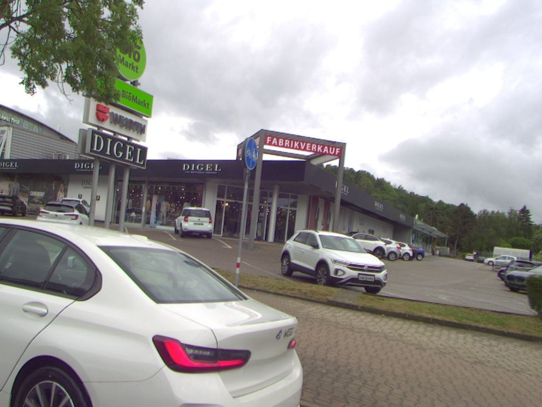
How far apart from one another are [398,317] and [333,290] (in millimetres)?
1845

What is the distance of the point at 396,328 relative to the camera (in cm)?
947

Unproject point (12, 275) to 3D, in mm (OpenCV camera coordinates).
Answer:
(-1740, 463, 2946)

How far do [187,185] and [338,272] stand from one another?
24.6 meters

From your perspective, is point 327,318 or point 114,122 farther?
point 114,122

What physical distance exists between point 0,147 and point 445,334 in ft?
145

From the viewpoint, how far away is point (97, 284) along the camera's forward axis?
2650 millimetres

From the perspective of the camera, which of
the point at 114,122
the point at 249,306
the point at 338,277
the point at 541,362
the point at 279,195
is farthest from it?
the point at 279,195

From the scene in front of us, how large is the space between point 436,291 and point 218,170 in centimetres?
1482

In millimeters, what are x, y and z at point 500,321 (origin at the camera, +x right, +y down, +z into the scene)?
(5058, 2549, 10963)

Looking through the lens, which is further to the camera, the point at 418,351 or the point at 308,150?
the point at 308,150

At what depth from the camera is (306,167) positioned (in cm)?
2561

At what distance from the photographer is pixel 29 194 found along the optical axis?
37753mm

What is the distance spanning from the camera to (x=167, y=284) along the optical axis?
2.60m

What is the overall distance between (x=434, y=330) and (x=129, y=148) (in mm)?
12545

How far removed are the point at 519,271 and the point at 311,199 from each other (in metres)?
12.6

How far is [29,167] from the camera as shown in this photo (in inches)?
1418

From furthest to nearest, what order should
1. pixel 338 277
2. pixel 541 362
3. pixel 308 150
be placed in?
pixel 308 150 → pixel 338 277 → pixel 541 362

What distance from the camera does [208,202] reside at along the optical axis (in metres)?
30.1

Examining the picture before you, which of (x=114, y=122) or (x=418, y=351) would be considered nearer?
(x=418, y=351)

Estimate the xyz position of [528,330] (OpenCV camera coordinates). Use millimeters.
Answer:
(5504, 2661, 10707)

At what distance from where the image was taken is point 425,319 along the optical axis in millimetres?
10470

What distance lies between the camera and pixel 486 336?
400 inches
